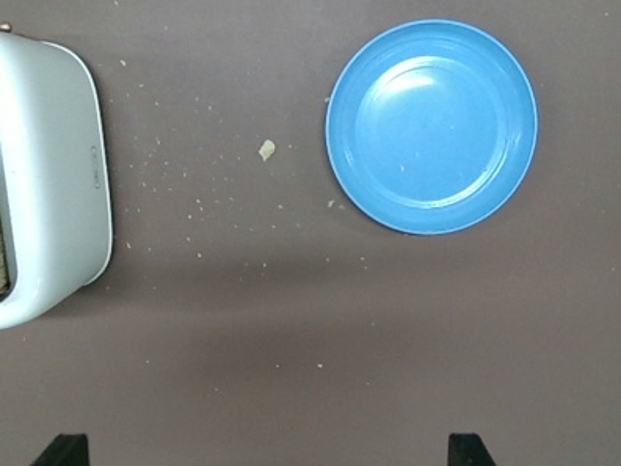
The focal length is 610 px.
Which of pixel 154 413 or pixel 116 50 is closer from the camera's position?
pixel 116 50

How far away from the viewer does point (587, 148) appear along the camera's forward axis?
1.945 ft

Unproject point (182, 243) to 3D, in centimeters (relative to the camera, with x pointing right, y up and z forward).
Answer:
(-12.7, -1.1, 60.3)

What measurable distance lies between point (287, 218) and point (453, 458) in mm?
462

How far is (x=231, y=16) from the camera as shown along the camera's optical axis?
56.4 centimetres

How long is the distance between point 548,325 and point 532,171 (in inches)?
6.31

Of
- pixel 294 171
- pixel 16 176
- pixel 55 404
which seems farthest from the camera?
pixel 55 404

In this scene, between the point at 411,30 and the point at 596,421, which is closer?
the point at 411,30

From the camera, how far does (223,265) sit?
0.61 meters

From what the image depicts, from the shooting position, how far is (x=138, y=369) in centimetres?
62.7

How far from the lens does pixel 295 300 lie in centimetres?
61.6

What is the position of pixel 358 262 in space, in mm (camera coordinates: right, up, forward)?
(48, -29, 611)

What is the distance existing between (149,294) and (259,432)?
186 millimetres

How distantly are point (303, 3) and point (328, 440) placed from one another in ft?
1.45

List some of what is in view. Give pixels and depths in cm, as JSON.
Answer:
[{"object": "toaster", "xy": [54, 179], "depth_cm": 45.6}]

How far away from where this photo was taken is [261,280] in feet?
2.01

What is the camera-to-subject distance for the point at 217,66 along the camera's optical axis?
1.876ft

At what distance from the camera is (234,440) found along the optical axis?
0.64 meters
